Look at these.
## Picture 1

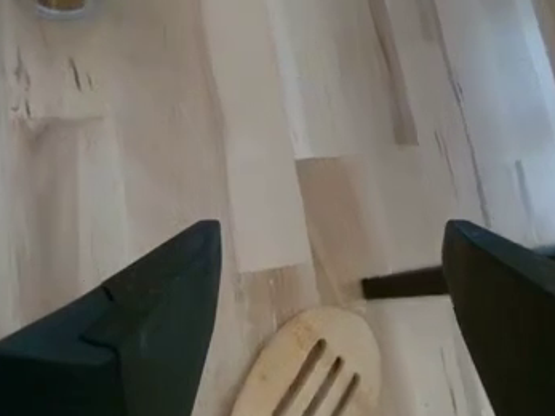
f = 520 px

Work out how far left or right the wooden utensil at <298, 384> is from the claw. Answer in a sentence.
For the fingers to line up with the wooden utensil at <298, 384>, the hand should shift 0.6 centimeters left.

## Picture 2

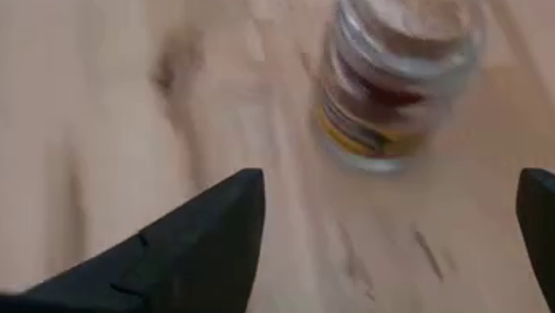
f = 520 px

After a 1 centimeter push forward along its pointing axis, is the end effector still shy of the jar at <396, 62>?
Yes

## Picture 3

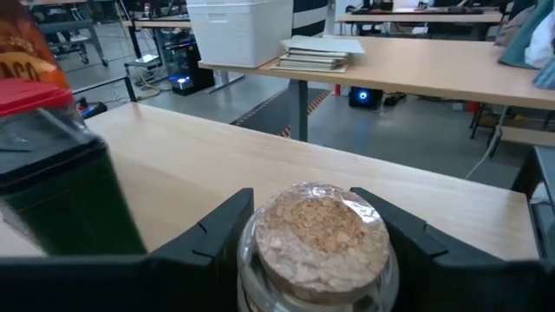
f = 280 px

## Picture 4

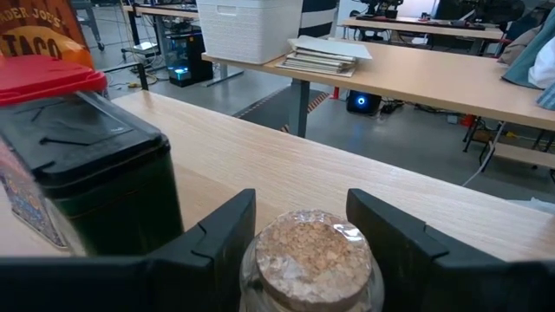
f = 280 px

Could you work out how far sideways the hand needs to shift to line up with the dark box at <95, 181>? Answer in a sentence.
Seen from the wrist camera, the dark box at <95, 181> is offset from the fingertips by 5.3 centimeters left.

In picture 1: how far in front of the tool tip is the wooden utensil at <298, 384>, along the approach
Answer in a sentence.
Measured along the approach axis, the fingertips are short of the wooden utensil at <298, 384> by 8.7 centimeters.

